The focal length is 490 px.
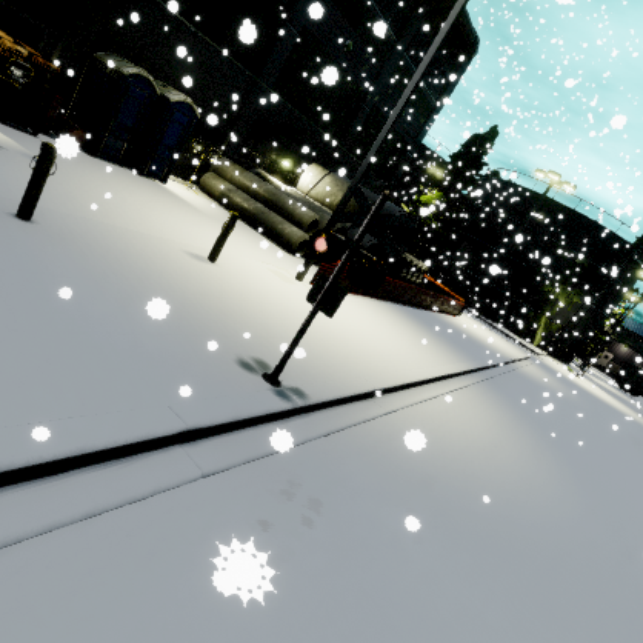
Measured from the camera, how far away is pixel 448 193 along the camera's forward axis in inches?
2083

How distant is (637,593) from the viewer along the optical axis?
26.8ft

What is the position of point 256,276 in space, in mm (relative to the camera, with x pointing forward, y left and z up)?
(11779, 1612, 1094)

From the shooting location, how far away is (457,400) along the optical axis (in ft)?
42.7

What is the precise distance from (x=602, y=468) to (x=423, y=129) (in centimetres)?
2527

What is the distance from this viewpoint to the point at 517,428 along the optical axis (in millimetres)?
14026

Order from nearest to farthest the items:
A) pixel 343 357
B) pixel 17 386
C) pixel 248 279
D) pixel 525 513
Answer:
1. pixel 17 386
2. pixel 525 513
3. pixel 343 357
4. pixel 248 279

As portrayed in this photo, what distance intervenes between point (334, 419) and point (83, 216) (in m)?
6.14

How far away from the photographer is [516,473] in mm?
10247

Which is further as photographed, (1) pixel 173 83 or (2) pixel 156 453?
(1) pixel 173 83

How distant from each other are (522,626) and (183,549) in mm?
3918

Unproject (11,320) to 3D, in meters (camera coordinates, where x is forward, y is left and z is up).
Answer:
(4.48, 2.99, 0.01)

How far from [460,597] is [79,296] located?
5408 mm

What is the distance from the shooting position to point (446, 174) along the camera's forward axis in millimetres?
50643

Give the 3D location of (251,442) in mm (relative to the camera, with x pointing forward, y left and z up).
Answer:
(5410, 793, -1341)

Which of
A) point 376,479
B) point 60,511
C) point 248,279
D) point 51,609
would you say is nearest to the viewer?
point 51,609

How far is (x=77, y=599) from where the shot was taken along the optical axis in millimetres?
2853

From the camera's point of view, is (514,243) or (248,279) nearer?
(248,279)

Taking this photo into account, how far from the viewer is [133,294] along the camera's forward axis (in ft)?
21.9

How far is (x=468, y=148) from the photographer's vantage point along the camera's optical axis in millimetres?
52952

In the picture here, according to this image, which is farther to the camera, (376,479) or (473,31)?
(473,31)

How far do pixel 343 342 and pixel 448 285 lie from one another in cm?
4330

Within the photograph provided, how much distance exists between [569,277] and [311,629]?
49.9 metres
